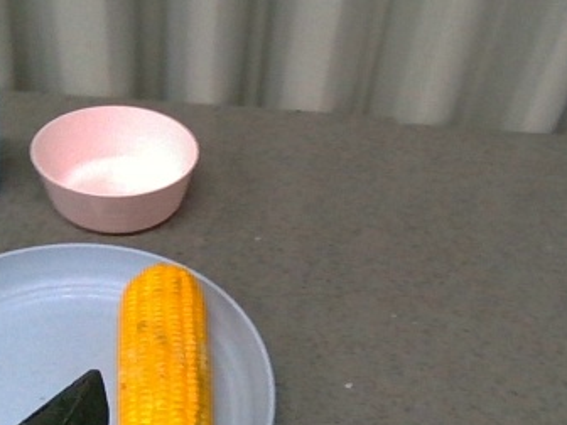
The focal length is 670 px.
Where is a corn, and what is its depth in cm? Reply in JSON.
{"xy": [164, 356], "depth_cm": 34.5}
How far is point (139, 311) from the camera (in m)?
0.37
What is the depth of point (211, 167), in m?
0.58
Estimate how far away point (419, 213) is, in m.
0.57
